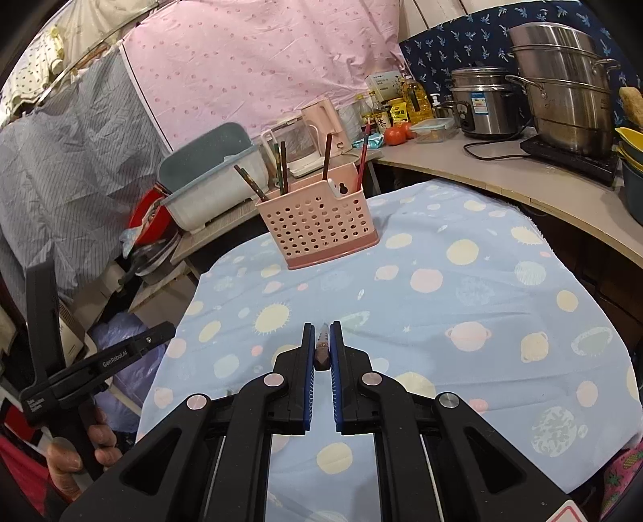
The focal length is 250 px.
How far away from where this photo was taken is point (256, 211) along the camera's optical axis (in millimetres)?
744

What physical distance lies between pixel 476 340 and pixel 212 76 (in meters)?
1.224

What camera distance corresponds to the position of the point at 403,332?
0.277m

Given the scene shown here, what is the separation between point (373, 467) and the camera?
166 millimetres

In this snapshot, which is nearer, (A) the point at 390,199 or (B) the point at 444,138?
(A) the point at 390,199

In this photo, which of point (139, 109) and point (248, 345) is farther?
point (139, 109)

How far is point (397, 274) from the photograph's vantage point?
36.1cm

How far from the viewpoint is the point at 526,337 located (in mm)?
195

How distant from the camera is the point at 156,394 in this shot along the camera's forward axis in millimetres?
320

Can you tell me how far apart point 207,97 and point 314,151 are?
21.72 inches

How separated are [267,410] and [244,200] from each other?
0.874 meters

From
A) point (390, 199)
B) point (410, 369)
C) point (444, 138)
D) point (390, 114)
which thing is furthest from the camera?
point (390, 114)

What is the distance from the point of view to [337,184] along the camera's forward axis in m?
0.445

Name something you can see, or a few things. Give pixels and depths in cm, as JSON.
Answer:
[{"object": "dark chopstick", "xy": [322, 351], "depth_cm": 11.2}]

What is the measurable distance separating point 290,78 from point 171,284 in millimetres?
1004

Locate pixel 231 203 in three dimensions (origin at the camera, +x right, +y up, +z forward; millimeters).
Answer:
(-328, 236, 823)

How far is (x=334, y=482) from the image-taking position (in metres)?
0.164

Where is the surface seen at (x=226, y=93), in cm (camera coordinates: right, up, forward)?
(-41.8, 75.7, 81.1)
